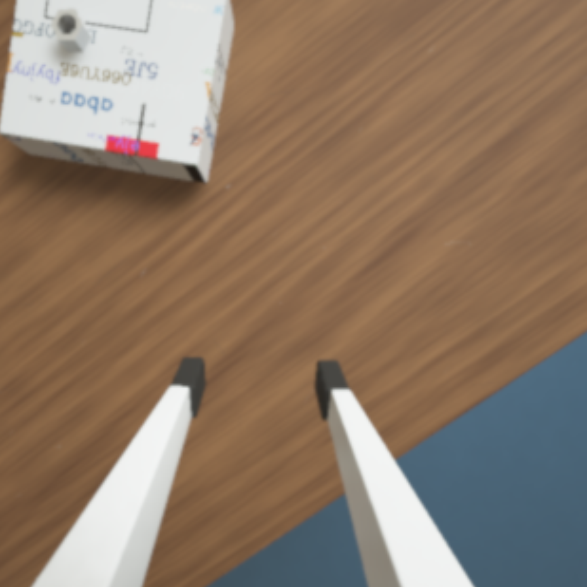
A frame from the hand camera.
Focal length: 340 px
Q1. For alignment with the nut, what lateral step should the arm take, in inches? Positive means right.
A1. -5.2

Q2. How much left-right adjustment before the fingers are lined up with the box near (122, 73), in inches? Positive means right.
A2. -3.7

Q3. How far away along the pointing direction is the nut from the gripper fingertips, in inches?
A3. 7.1

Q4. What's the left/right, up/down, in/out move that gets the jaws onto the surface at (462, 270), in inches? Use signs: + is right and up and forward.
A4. (5.9, 0.4, 5.2)

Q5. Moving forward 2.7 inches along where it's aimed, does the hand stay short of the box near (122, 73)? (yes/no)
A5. Yes

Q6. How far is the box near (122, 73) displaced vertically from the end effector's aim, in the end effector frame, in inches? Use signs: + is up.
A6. 5.4

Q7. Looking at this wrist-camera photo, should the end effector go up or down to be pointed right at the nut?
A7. up

